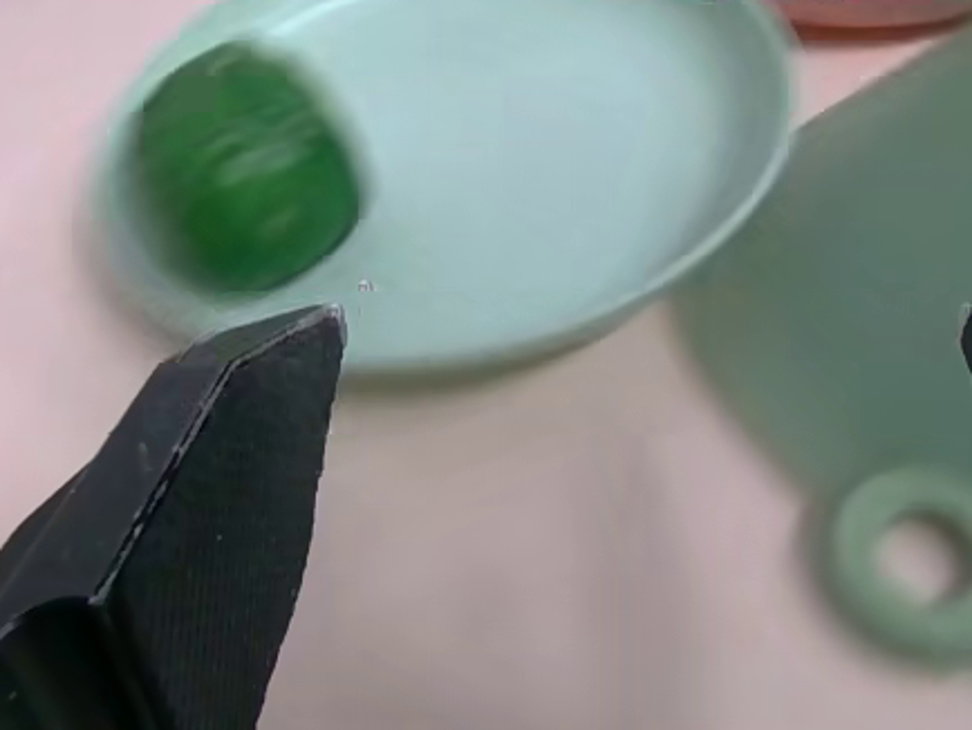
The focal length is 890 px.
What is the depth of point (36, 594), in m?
0.056
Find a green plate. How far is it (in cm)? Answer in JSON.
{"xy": [565, 99], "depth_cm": 27.5}
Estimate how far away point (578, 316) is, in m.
0.203
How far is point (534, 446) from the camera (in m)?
0.191
